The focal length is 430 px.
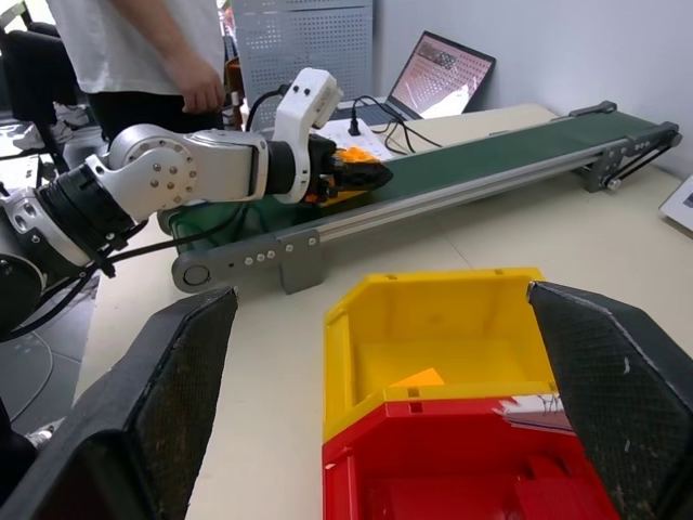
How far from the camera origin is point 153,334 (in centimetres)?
7.3

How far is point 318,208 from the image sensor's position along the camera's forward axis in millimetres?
440

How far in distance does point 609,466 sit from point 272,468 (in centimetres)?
27.2

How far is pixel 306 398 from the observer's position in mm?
345

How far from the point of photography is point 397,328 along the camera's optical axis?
0.371 metres

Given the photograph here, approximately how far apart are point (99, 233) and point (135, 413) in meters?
0.312

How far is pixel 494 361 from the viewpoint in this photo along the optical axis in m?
0.364

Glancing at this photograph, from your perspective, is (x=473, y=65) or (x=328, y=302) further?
(x=473, y=65)

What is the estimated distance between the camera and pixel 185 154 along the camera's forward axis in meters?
0.328

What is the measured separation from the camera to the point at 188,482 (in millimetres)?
71

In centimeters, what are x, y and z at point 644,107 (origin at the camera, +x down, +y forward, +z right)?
(-24.4, 67.7, 48.7)

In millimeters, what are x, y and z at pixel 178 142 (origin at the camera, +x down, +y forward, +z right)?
(-89, 323, -124)

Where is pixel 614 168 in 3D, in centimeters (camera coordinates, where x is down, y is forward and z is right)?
(-12.8, 58.9, 38.1)

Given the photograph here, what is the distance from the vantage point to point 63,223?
309 millimetres

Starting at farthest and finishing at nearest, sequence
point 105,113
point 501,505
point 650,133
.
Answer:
1. point 105,113
2. point 650,133
3. point 501,505

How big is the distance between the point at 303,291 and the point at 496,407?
0.244 m

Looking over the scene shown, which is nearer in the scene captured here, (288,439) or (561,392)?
(561,392)

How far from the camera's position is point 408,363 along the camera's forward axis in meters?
0.364

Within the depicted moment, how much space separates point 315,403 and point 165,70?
808 millimetres

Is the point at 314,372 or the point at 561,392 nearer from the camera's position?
the point at 561,392

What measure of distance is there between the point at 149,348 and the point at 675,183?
771 mm

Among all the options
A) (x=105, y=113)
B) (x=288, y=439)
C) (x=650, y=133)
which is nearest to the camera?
(x=288, y=439)

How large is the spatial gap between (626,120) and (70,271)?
2.410 ft
